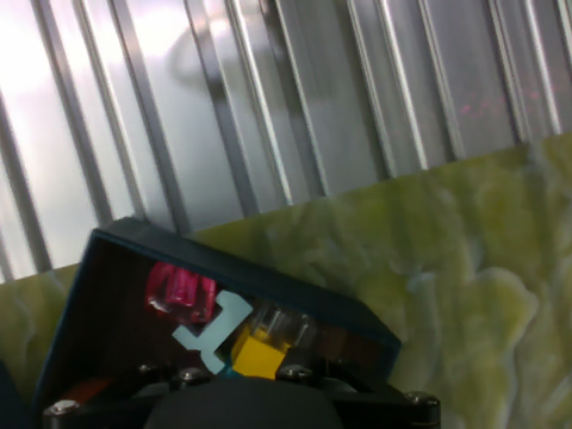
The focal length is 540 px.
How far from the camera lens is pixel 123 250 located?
0.282 m

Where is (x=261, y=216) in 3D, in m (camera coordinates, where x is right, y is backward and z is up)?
(-0.014, -0.303, -0.001)

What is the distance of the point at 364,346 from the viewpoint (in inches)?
12.17

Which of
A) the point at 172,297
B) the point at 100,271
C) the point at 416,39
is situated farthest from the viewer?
the point at 416,39

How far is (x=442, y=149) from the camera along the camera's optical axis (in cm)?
31.2

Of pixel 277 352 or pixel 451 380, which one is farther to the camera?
pixel 451 380

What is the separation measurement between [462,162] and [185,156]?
6.17 inches

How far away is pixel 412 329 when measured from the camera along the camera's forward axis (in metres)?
0.317

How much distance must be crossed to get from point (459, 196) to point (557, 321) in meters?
0.094

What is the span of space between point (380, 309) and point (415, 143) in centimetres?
9.6

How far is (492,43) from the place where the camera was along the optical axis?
31.0cm

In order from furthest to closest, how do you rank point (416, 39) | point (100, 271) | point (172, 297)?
point (416, 39), point (172, 297), point (100, 271)

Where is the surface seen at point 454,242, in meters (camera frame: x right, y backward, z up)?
(0.096, -0.315, -0.016)

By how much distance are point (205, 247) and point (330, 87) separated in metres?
0.113

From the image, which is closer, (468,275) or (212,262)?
(212,262)

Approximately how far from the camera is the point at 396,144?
30.9 centimetres

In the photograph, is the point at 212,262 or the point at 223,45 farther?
the point at 223,45

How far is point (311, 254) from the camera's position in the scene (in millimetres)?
308

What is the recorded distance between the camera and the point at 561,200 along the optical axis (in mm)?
320

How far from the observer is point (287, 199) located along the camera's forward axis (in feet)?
1.002

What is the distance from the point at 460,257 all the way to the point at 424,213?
33 millimetres

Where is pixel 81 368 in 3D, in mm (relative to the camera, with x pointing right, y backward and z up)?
(-107, -277, -81)

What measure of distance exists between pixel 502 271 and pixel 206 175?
0.584 feet
